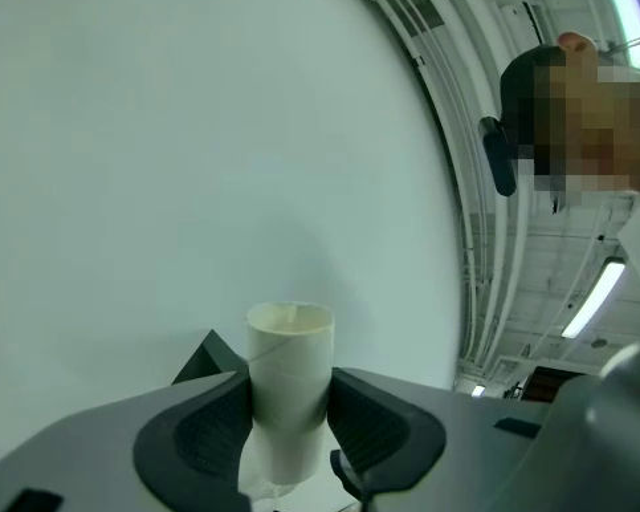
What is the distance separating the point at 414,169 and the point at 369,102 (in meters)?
0.308

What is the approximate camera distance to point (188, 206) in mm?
182

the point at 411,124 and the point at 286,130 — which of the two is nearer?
the point at 286,130

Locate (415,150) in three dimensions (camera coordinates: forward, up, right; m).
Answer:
(0.707, 0.399, 0.367)

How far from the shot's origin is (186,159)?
17.8 cm

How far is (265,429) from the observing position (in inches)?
2.94

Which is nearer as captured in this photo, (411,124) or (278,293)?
(278,293)

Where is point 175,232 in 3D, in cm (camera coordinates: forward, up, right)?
(17.3, 2.7, -14.6)

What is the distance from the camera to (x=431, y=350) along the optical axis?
1024 mm

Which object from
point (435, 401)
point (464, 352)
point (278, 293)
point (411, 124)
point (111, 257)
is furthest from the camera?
point (464, 352)

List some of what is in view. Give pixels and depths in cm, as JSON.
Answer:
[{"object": "bare tube", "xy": [290, 357], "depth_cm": 7.1}]

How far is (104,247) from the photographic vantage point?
0.397 ft

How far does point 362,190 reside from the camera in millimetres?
418

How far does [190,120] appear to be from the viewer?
6.96 inches

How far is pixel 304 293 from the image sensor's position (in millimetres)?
304

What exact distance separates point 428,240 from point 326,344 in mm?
850

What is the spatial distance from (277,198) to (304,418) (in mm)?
251

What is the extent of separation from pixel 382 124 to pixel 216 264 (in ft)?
1.827
